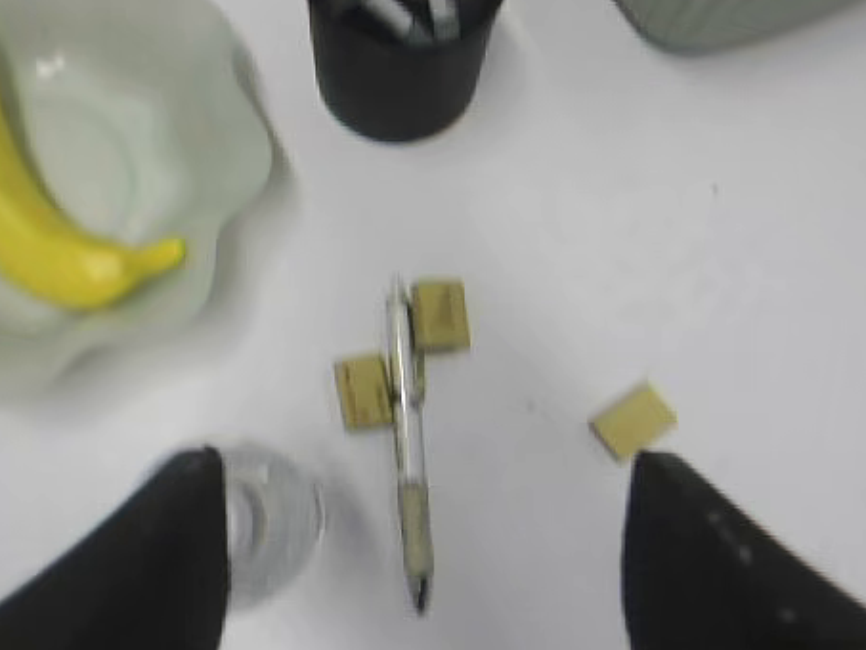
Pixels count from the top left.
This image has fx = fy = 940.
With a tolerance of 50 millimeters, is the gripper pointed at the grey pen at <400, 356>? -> no
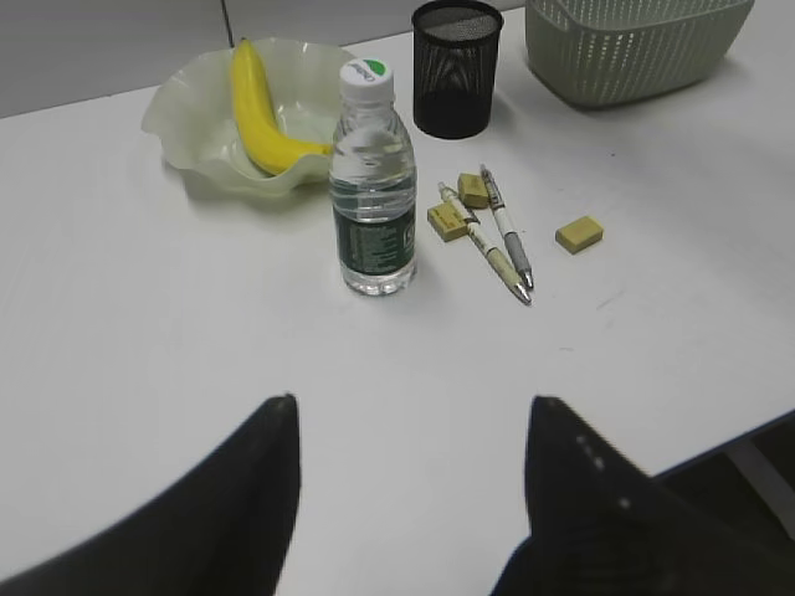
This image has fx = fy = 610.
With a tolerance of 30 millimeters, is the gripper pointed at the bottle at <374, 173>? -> yes
